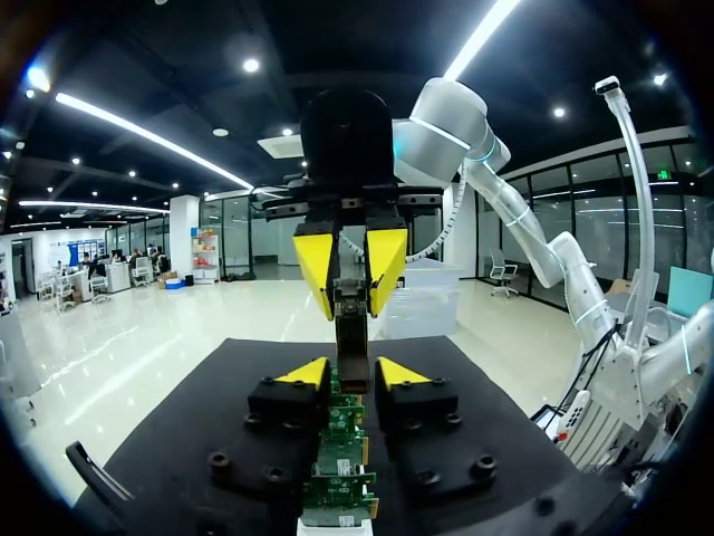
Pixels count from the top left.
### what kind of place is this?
it looks like a big open office or lab with a shiny pale floor and a dark ceiling.

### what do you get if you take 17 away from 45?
45 minus 17 is 28.

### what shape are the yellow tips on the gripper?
they're pointed wedges, roughly triangular.

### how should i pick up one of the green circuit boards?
gently, by its edges

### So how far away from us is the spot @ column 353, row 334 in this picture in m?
0.1 m

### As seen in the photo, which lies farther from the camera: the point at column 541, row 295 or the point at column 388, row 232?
the point at column 541, row 295

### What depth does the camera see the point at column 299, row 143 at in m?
3.1 m

